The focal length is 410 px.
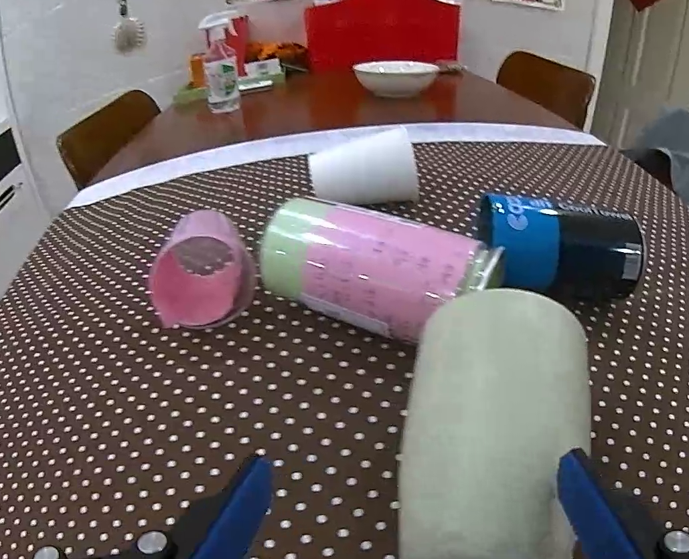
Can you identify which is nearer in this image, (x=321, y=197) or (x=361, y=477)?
(x=361, y=477)

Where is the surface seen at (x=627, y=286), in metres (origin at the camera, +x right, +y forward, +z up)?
(0.187, 0.229, 0.002)

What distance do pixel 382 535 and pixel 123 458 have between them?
5.96 inches

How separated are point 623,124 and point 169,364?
259.1 cm

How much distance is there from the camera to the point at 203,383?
0.770ft

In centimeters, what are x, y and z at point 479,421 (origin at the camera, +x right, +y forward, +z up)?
(4.3, 12.2, -4.6)

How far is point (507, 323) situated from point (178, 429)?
0.18 m

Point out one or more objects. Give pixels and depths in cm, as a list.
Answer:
- pink cup (202, 279): 27.0 cm
- pink-green canister (367, 266): 21.4 cm
- white cup (364, 174): 34.6 cm
- blue-black can (563, 245): 22.8 cm
- pale green cup (493, 434): 11.7 cm

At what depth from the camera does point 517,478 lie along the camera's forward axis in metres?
0.11

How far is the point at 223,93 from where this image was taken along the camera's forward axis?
0.77 metres

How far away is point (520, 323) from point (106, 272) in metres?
0.36

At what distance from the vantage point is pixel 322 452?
193 mm

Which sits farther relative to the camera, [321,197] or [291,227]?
[321,197]

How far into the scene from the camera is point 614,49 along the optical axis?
1767 millimetres

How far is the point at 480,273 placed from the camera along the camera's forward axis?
0.19m

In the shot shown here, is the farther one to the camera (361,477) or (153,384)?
(153,384)

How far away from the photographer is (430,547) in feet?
0.34

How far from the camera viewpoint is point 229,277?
26.6 centimetres
